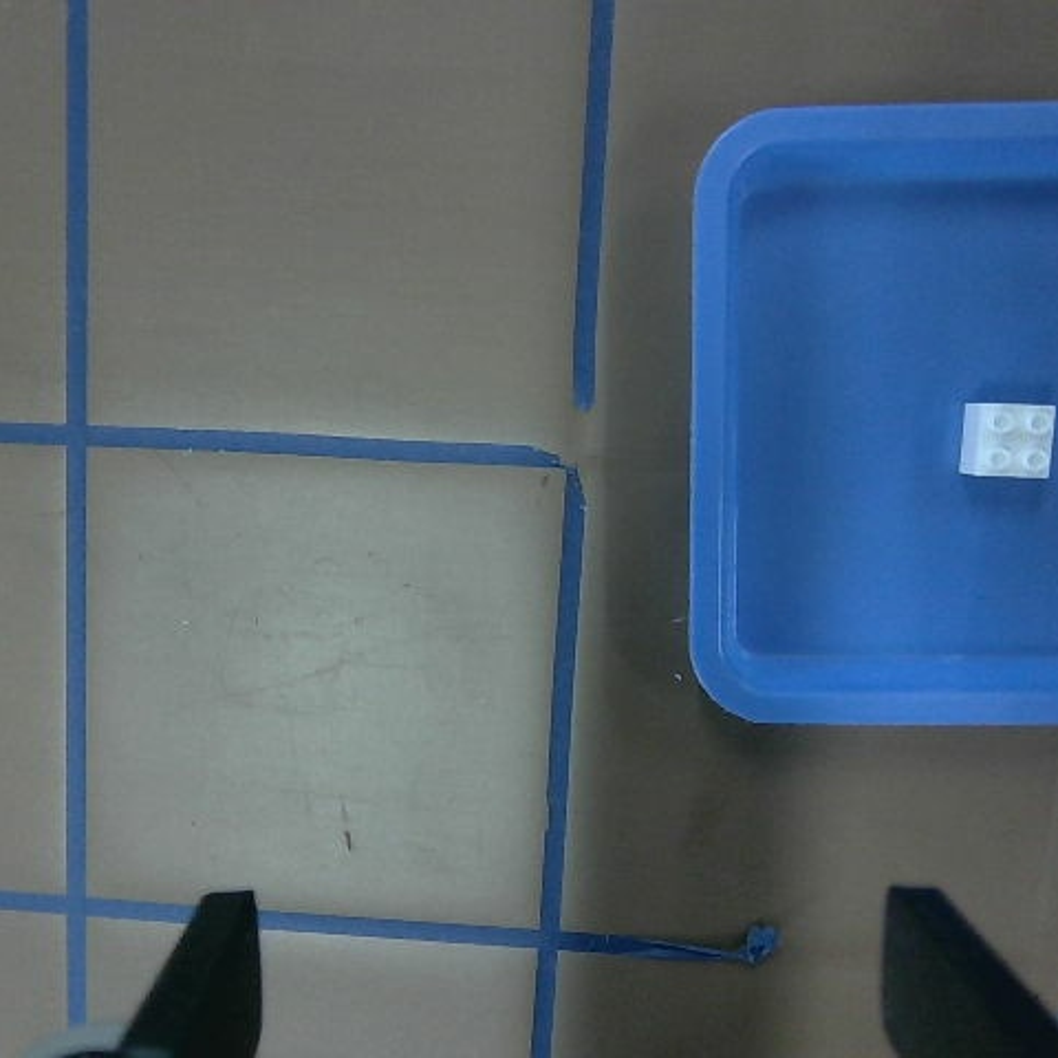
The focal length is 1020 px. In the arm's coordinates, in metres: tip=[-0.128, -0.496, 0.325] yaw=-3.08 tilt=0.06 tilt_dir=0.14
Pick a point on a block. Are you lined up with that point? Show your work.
Block: pixel (1008, 439)
Where the gripper would land: (562, 576)
Offset right in the image ≈ 0.196 m
Offset up in the image ≈ 0.064 m
Image right, in the arm's axes = (cos(yaw), sin(yaw)) = (cos(-3.08), sin(-3.08)) = (-0.998, -0.062)
Image up, in the arm's axes = (-sin(yaw), cos(yaw)) = (0.062, -0.998)
Move = offset right × image right + offset up × image up = 0.196 × (-0.998, -0.062) + 0.064 × (0.062, -0.998) = (-0.192, -0.076) m
Goal = tip + move = (-0.128, -0.496) + (-0.192, -0.076) = (-0.320, -0.572) m
Length of the move = √((-0.192)² + (-0.076)²) = 0.206 m
Lined up (within 0.02 m)? 0.206 ≥ 0.02, so no
